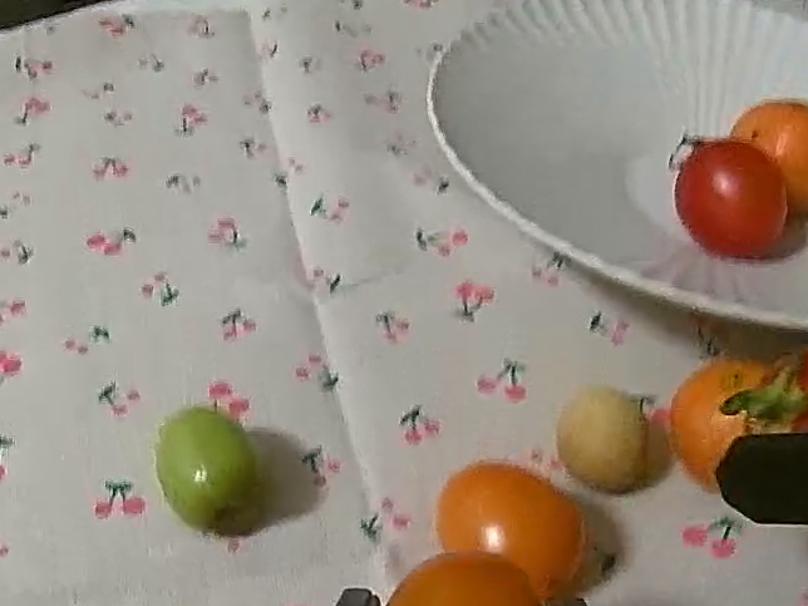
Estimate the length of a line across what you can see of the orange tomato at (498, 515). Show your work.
Actual span ≈ 3.7 cm
Edges: (443, 487), (584, 559)
Span in the image = √((584 − 443)² + (559 − 487)²) = 158 px
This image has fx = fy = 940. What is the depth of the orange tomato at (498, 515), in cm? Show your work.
Depth = focal length × actual span ÷ span in the image = 940 × 3.7 ÷ 158 = 22.0 cm
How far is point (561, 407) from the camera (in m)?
0.27
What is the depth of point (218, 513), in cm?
22.2
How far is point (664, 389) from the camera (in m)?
0.28
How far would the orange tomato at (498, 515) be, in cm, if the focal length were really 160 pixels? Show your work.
Depth = focal length × actual span ÷ span in the image = 160 × 3.7 ÷ 158 = 3.7 cm
